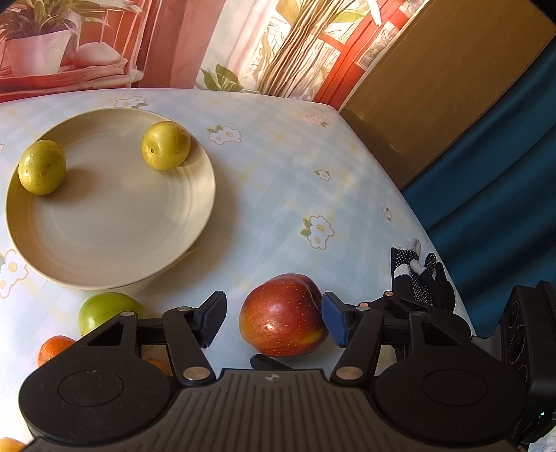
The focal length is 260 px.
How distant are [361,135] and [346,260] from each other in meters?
0.53

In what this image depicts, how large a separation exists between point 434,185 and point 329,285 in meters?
0.60

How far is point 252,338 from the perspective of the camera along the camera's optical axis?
152mm

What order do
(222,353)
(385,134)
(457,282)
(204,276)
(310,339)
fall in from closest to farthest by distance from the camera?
(310,339)
(222,353)
(204,276)
(457,282)
(385,134)

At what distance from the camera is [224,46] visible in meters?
0.39

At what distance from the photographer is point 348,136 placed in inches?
17.66

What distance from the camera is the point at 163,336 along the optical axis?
89mm

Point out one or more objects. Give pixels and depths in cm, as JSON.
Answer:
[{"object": "plate", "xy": [104, 264], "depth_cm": 16.7}]

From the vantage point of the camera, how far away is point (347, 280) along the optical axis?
266mm

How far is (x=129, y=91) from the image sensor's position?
28.1cm

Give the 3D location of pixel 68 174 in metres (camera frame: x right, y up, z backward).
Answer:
(-0.191, 0.057, -0.182)

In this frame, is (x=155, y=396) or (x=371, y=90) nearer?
(x=155, y=396)

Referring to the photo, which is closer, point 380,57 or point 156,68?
point 156,68

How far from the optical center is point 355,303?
255 mm

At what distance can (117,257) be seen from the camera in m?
0.18

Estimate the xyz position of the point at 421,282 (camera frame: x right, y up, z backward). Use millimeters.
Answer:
(190, -61, -292)

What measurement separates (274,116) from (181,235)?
0.27 meters

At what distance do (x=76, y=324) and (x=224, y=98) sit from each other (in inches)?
13.81
